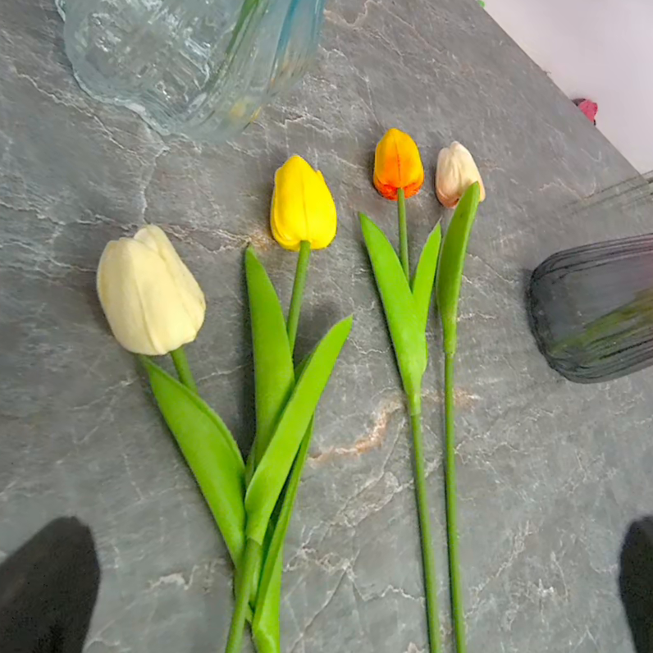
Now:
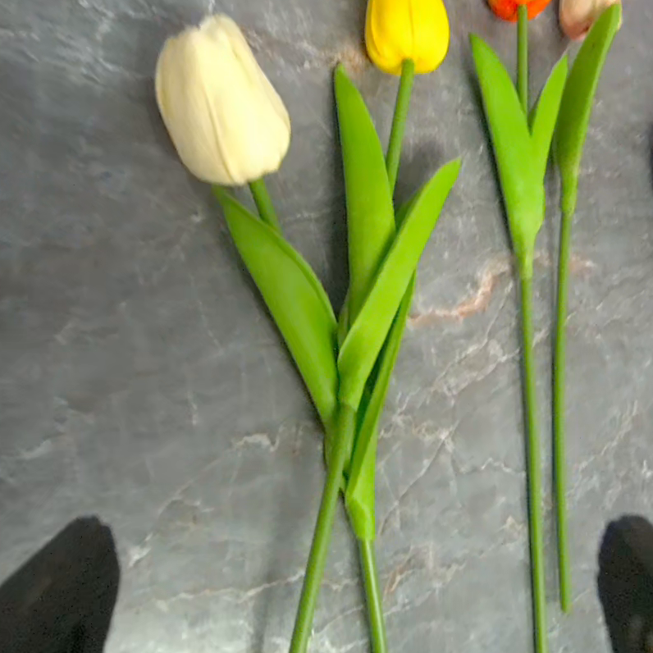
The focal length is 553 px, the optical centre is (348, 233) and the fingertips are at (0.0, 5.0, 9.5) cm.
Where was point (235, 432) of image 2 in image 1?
[153, 573]
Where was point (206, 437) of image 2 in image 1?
[126, 579]
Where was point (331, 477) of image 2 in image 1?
[238, 609]
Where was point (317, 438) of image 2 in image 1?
[227, 575]
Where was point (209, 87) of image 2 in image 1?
[140, 281]
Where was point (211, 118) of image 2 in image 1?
[140, 305]
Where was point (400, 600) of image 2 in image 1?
out of view
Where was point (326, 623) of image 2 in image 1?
out of view
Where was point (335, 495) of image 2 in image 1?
[242, 627]
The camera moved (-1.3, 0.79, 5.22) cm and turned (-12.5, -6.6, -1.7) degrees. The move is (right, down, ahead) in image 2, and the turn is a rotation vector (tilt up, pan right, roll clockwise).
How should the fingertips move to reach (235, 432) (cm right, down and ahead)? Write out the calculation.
Same point in image 1: (153, 573)
Lens distortion: small, but non-square pixels can throw off triangulation
Estimated depth: about 17.4 cm
Right of the camera: about -3.6 cm
Down from the camera: about 5.9 cm
Offset = (right, down, depth) - fingertips = (-3.6, 5.9, 17.4) - (0.0, 5.0, 9.5) = (-3.6, 0.9, 7.9) cm
Would the fingertips close on that exact spot? no
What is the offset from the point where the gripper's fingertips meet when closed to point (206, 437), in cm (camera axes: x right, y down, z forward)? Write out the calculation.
Same point in image 1: (126, 579)
Lens distortion: small, but non-square pixels can throw off triangulation
Estimated depth: about 16.7 cm
Right of the camera: about -4.3 cm
Down from the camera: about 5.8 cm
Offset = (right, down, depth) - fingertips = (-4.3, 5.8, 16.7) - (0.0, 5.0, 9.5) = (-4.3, 0.8, 7.2) cm
Would the fingertips close on that exact spot? no
